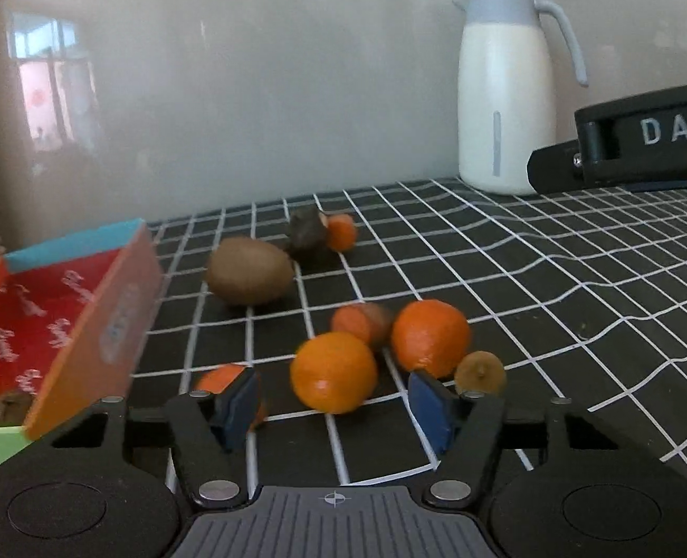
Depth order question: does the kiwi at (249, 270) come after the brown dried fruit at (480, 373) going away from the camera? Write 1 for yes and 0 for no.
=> 1
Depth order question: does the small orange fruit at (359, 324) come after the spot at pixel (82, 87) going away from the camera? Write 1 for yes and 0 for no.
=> 0
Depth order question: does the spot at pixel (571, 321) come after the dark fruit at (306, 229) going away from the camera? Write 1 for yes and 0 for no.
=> 0
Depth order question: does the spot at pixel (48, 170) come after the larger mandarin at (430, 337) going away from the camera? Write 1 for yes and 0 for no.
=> 1
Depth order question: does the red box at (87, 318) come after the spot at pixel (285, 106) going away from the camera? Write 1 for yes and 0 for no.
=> 0
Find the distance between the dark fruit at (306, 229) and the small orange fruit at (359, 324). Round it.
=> Best guess: 5 in.
